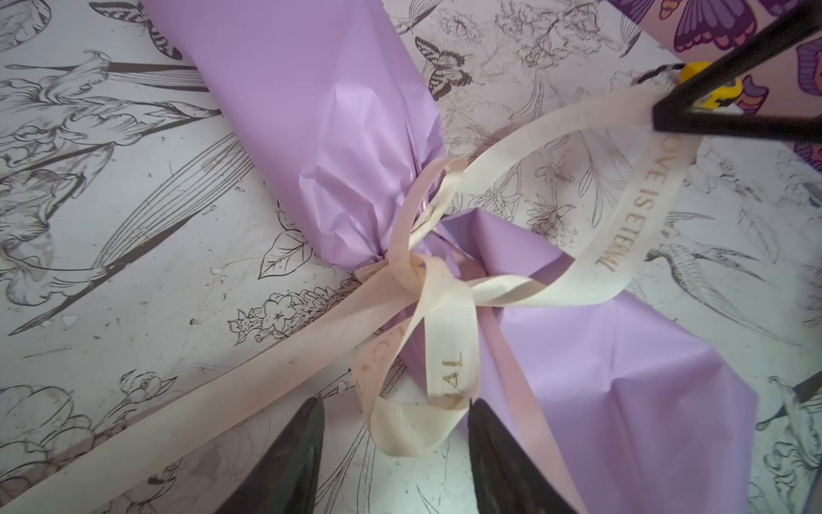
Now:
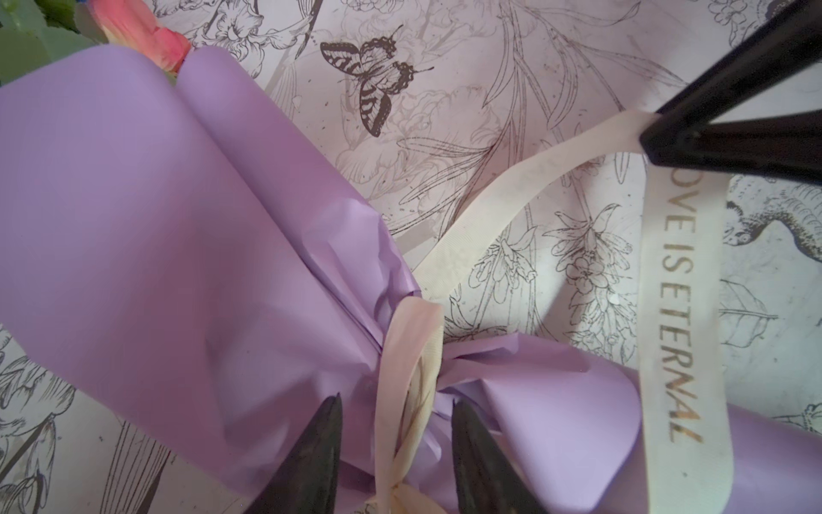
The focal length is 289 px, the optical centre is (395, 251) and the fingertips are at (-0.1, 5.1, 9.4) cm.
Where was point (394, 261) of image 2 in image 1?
[438, 142]
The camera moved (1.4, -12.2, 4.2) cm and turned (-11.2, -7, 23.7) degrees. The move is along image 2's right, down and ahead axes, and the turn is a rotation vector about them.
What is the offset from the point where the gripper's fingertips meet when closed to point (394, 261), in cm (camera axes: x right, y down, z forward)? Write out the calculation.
Match in image 1: (438, 142)
Lens distortion: small
With the camera's turn undone = (438, 142) rotated by (11.2, 7, -23.7) degrees = (414, 53)
Disparity in y = 53 - 261 = -208 px
Pixels from centre = 53 - 251 = -198 px
Depth = (focal length * move down - pixels from centre * move ahead) / disparity = (289 * (-12.2) - (-198) * 4.2) / (-208) = (-3525.8 - (-831.6)) / (-208) = -2694.2 / (-208) = 13.0 cm
Right of the camera = (x - centre x) * depth / focal length = (394 - 395) * 13.0 / 289 = 0.0 cm
Down from the camera = (y - centre y) * depth / focal length = (261 - 251) * 13.0 / 289 = 0.4 cm
From the fingertips = (right, down, depth) - fingertips = (0.0, 0.4, 13.0) - (-0.1, 5.1, 9.4) = (0.1, -4.7, 3.6) cm
Between the fingers? no
